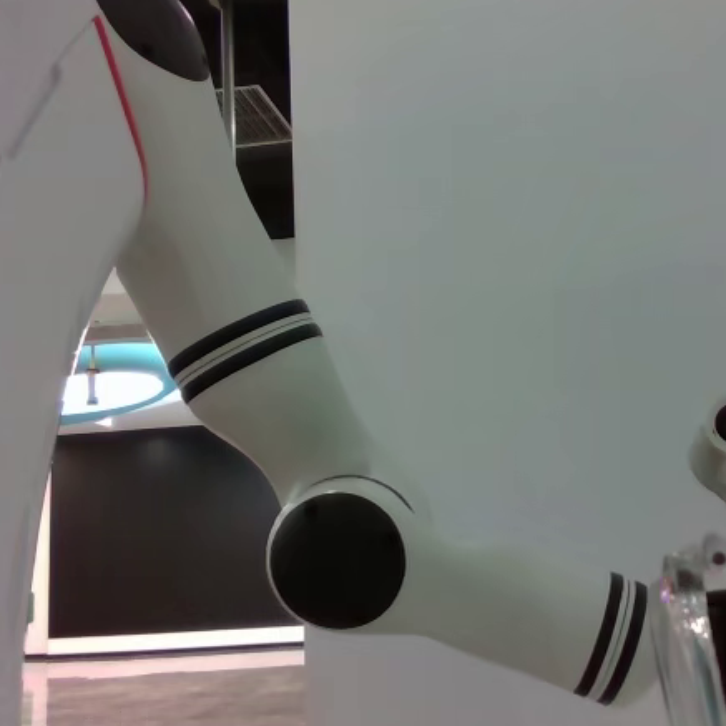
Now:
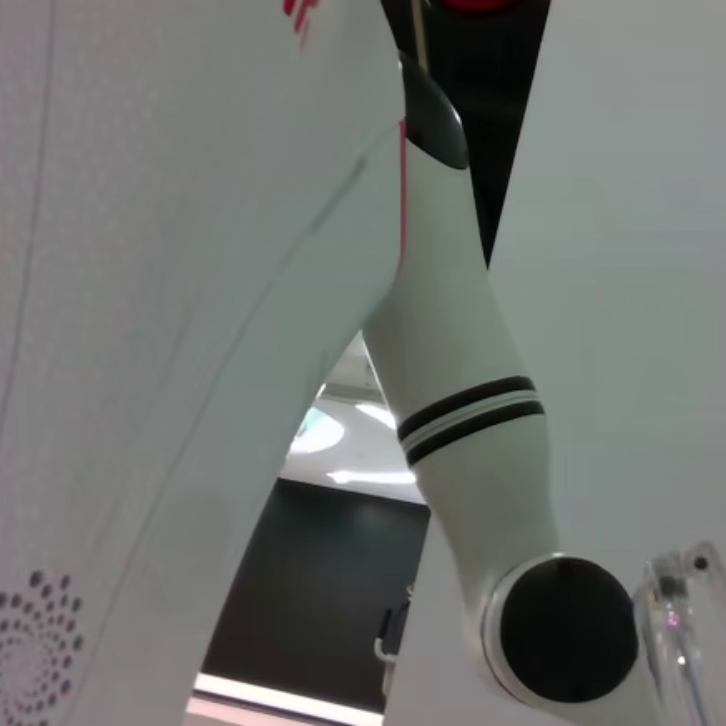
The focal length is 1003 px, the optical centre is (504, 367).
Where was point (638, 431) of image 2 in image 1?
[482, 293]
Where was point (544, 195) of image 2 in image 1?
[330, 74]
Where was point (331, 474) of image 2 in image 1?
hidden
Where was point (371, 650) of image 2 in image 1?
hidden
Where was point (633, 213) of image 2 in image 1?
[425, 73]
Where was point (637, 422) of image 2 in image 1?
[478, 285]
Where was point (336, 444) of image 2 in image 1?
hidden
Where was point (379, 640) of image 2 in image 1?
hidden
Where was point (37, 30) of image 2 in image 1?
out of view
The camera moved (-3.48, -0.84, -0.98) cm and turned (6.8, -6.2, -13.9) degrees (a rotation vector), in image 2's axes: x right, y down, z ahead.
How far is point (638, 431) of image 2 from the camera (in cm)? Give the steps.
Match in image 1: (482, 293)
Lens distortion: small
Without the rotation = (482, 293) rotated by (-6.8, 6.2, 13.9) degrees = (594, 421)
Shift in x = 594 - 638 = -44 px
Pixels from centre = 594 - 504 = 90 px
Depth = (focal length × move right - pixels from centre × move ahead) / shift = (1003 × (-3.48) - 90 × (-0.98)) / (-44) = (-3490.44 - (-88.2)) / (-44) = -3402.24 / (-44) = 77.3 cm
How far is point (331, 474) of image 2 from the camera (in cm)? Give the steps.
Match in image 1: hidden, so can't triangulate
Depth by eye ≈ 339.2 cm
